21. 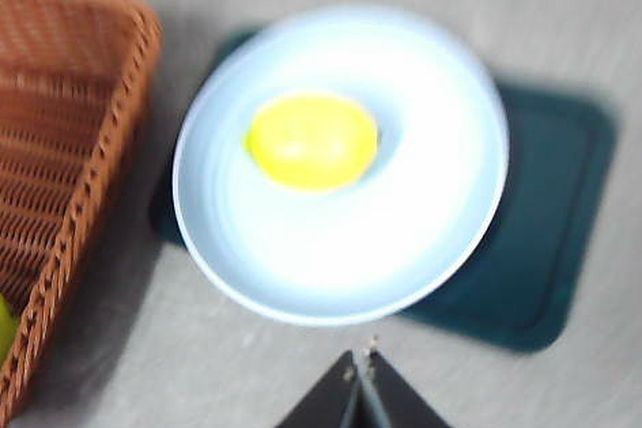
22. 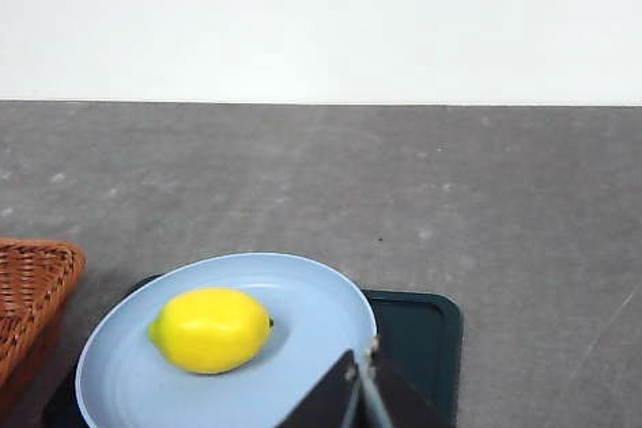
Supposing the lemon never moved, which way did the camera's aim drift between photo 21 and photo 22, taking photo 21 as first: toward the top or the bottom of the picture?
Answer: The top.
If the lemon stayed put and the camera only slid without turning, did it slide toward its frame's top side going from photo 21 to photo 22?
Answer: Yes.
